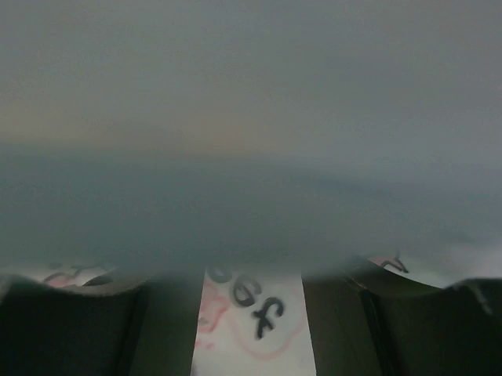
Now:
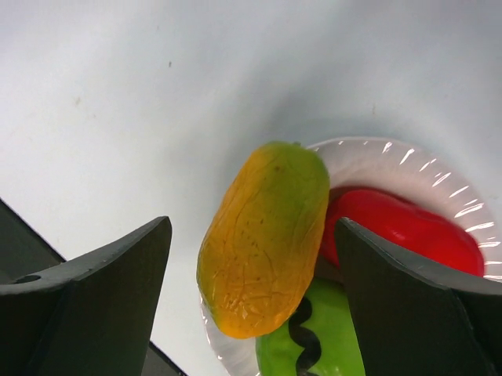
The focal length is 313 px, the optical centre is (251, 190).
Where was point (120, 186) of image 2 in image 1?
out of view
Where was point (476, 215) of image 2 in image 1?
out of view
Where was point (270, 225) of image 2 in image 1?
out of view
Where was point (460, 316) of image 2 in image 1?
on the gripper
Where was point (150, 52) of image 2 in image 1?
out of view
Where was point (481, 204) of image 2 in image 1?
out of view
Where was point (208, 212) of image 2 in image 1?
out of view
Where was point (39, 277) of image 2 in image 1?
on the gripper
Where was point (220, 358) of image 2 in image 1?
out of view
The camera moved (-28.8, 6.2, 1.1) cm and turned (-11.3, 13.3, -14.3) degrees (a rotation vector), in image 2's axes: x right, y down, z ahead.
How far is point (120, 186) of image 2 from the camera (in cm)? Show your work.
Match in image 1: out of view, so can't triangulate
Depth ≈ 23.1 cm
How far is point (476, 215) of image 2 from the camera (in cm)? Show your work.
Match in image 1: out of view, so can't triangulate
Depth ≈ 20.0 cm
